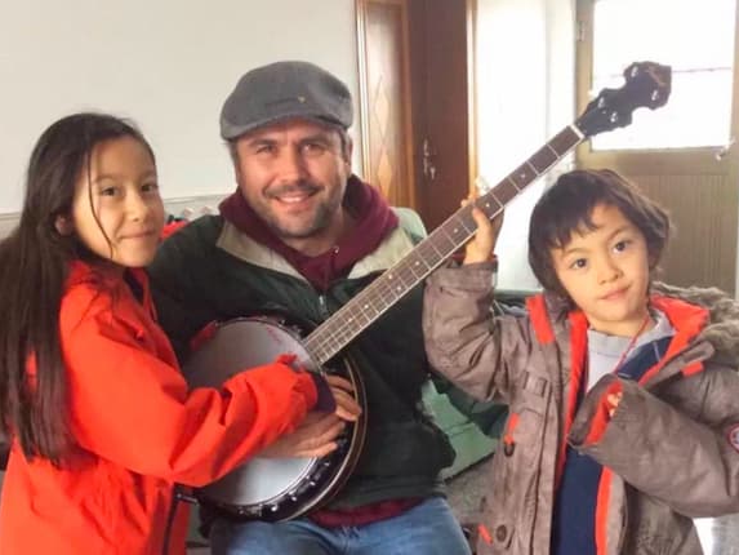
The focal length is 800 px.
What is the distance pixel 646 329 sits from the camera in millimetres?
1223

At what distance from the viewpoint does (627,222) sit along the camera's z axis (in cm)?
120

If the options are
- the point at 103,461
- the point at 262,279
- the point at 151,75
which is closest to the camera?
the point at 103,461

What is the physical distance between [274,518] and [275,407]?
0.31 meters

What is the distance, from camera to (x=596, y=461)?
1.17 m

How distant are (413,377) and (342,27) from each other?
2324 mm

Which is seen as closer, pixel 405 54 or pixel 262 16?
pixel 262 16

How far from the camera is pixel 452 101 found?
4229 millimetres

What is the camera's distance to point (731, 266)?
4.81m

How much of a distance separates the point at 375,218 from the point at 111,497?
71 centimetres

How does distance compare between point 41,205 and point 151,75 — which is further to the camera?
point 151,75

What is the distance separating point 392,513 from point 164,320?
0.54 meters

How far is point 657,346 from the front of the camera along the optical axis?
119 cm

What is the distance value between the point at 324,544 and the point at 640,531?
524 millimetres

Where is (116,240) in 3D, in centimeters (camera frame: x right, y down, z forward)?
(-36, -5, 114)

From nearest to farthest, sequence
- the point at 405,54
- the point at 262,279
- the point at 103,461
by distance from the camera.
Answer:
the point at 103,461, the point at 262,279, the point at 405,54

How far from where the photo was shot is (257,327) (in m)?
1.37

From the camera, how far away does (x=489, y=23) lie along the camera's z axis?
4383 millimetres

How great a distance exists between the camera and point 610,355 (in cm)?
122

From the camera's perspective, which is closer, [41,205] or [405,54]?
[41,205]

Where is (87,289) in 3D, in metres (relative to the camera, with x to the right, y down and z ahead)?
(-0.38, 0.02, 1.08)

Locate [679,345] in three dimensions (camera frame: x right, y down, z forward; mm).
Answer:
(448, 98, 1154)

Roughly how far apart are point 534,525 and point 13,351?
783 mm
